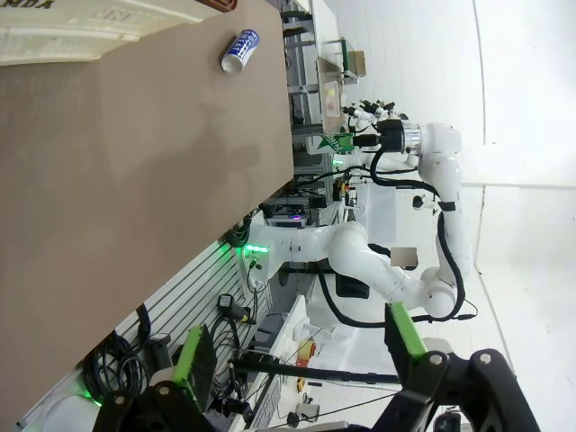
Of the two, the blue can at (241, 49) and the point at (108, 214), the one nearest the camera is the point at (108, 214).
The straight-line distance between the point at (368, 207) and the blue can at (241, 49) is 2.95 m.
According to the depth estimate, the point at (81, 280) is 0.33 m from the camera.
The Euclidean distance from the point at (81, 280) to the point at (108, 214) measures 0.09 m.
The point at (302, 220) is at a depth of 3.16 m.
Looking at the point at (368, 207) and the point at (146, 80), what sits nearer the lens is the point at (146, 80).
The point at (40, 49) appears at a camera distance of 0.21 m.
